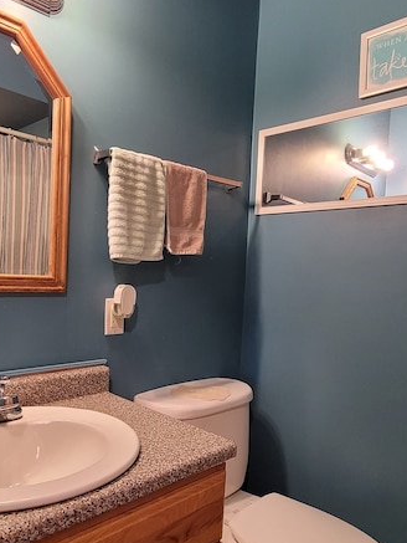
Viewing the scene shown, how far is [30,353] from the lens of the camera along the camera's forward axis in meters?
1.14

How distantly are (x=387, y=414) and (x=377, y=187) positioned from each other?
778 millimetres

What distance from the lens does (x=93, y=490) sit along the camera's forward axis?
668 mm

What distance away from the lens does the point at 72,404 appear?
113cm

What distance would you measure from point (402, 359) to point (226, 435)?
2.10 feet

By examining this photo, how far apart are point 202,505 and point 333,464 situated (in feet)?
2.81

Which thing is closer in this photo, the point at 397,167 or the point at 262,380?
the point at 397,167

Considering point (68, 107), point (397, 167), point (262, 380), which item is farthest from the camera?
point (262, 380)

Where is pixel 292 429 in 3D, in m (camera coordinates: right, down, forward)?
(0.35, 0.64, 1.66)

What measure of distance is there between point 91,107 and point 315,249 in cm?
93

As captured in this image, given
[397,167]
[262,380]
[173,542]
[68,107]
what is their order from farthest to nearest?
1. [262,380]
2. [397,167]
3. [68,107]
4. [173,542]

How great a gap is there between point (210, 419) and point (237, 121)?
46.5 inches

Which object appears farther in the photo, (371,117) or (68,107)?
(371,117)

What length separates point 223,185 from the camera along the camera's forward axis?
172 centimetres

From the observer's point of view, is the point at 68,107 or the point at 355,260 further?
the point at 355,260

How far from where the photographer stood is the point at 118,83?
4.44 ft

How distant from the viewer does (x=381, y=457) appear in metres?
1.43

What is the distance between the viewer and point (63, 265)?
1.20 m

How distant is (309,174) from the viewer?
1704 mm

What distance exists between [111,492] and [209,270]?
108cm

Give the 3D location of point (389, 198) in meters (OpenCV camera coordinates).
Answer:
(0.61, -0.23, 1.46)

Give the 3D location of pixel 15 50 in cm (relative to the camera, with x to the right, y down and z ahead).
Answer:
(-49, -57, 112)

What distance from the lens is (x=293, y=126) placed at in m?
1.72
